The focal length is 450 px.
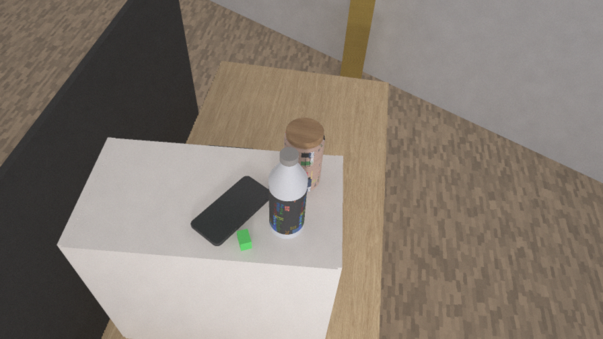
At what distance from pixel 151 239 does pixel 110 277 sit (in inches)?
5.80

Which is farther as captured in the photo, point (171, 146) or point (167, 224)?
point (171, 146)

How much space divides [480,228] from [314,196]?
1.650 metres

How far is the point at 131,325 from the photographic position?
1081mm

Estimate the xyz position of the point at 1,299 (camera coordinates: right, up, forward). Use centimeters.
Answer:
(-64.9, -28.1, 97.6)

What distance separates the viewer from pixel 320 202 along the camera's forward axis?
0.892 metres

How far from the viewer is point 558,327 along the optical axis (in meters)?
1.965

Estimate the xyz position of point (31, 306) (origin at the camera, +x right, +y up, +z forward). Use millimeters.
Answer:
(-649, -329, 1085)

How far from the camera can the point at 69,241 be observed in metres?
0.812

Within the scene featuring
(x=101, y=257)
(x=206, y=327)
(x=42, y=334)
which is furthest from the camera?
(x=42, y=334)

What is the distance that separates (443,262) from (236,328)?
1.370 meters

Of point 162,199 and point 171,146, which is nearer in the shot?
point 162,199

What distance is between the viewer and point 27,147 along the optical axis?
99.2 cm

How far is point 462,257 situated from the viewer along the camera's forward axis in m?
2.164

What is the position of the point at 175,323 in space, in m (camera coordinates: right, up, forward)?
(-0.292, -0.358, 1.052)

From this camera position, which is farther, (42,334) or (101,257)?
(42,334)

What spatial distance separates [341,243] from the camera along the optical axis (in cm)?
83.4

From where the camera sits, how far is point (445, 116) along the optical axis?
2801mm

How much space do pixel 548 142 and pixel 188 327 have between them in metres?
2.289

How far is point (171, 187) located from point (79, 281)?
0.613 meters

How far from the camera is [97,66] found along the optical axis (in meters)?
1.228

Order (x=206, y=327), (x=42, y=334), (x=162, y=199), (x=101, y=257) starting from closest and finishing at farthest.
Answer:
(x=101, y=257), (x=162, y=199), (x=206, y=327), (x=42, y=334)

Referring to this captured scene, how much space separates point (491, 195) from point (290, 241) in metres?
1.894
